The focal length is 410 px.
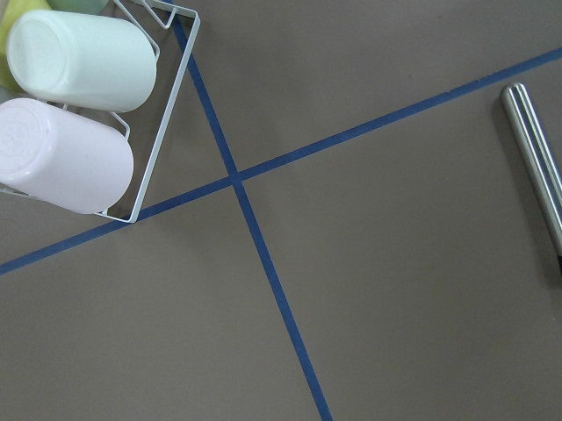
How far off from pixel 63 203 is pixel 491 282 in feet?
1.266

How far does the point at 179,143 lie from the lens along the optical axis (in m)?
0.421

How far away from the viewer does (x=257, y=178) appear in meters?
0.415

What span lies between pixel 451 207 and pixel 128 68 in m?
0.319

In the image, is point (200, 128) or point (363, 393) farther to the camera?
point (200, 128)

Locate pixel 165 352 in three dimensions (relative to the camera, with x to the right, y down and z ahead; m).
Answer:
(-0.114, 0.137, 0.403)

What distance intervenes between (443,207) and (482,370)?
161mm

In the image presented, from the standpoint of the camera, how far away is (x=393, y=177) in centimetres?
41.1

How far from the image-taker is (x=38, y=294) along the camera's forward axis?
411 millimetres

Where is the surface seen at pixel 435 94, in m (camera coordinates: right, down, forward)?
(0.158, -0.121, 0.417)

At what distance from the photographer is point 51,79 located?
0.888ft

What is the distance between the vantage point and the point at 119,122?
422 millimetres

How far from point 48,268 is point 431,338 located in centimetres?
38.7

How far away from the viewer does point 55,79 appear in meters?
0.270

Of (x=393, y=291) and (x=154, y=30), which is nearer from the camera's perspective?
(x=393, y=291)

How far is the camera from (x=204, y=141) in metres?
0.420

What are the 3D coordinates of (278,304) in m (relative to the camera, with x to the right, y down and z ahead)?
(-0.003, 0.091, 0.403)

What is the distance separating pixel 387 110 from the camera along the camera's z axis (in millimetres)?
417

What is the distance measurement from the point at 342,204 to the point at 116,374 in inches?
11.04

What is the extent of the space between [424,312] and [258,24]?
1.114 feet
